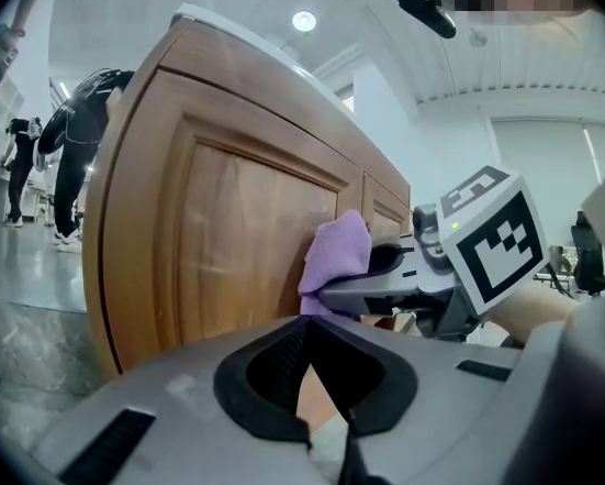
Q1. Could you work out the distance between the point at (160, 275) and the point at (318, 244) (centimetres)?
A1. Looks like 13.4 cm.

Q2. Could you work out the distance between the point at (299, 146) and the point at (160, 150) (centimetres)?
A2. Looks like 12.5 cm.

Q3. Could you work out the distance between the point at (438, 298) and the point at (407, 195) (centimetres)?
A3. Looks like 41.5 cm.

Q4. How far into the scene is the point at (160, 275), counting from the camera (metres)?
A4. 0.094 m or so.

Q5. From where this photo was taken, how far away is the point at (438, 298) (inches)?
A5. It's roughly 3.9 in from the lens.

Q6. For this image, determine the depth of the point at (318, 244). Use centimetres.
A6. Maybe 16.2 cm.

